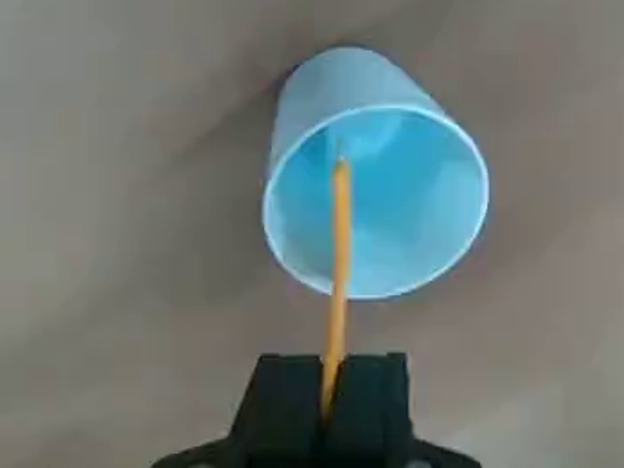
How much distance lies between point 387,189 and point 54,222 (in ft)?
0.473

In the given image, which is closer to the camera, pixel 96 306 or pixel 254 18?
pixel 254 18

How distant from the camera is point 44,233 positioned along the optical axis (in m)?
0.314

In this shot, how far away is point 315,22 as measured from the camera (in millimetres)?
276

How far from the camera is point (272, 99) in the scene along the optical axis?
29.2 cm

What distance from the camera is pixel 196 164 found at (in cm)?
30.4

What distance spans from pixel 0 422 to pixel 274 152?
0.748ft

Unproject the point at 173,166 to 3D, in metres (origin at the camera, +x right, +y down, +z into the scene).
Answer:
(-0.059, -0.029, 0.303)

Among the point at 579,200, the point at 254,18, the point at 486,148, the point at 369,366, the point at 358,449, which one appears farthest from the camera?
the point at 579,200

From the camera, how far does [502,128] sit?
31.1 centimetres

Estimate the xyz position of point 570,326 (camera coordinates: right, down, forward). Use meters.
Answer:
(0.145, 0.052, 0.383)

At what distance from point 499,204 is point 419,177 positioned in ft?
0.237

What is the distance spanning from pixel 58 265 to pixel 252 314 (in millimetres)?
92

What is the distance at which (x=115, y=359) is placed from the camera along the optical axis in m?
0.356

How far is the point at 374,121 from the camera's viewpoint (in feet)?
0.971

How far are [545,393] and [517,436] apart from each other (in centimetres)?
3.6

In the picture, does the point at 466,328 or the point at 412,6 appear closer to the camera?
the point at 412,6

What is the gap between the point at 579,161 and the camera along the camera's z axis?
32.5cm

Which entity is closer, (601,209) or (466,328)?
(601,209)

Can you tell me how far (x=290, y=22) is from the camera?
275mm

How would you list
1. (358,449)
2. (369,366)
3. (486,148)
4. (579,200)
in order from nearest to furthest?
1. (358,449)
2. (369,366)
3. (486,148)
4. (579,200)

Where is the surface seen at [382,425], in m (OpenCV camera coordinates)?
(0.012, 0.032, 0.118)

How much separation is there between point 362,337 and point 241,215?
0.321 ft
